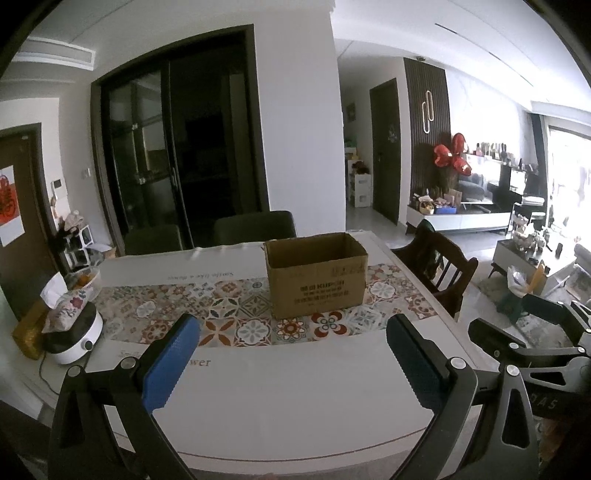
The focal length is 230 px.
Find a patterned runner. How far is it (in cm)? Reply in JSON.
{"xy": [207, 314], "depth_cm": 57.0}
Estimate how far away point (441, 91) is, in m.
1.85
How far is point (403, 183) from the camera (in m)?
2.61
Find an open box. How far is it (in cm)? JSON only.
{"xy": [318, 281], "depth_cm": 49.9}
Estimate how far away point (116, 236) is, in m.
1.66
